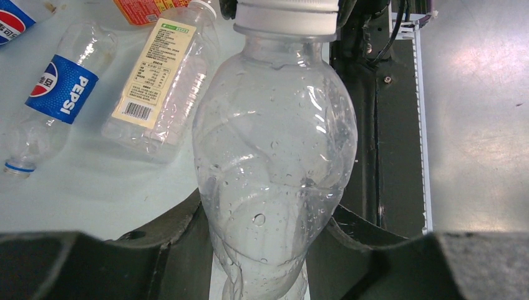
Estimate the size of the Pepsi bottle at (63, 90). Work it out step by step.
Physical span ≈ 22.7 cm
Edge pixels: (12, 174), (101, 29)
Span in the image = √((101 − 12)² + (174 − 29)²) = 170 px
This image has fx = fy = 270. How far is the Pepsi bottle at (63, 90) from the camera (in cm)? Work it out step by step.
Depth = focal length × physical span / span in the image = 270 × 22.7 / 170 = 36.1 cm
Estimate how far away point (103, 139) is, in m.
0.38
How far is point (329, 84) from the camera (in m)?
0.08
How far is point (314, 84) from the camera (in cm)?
8.0
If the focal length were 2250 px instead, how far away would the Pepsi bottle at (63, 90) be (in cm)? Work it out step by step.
Depth = focal length × physical span / span in the image = 2250 × 22.7 / 170 = 300.4 cm
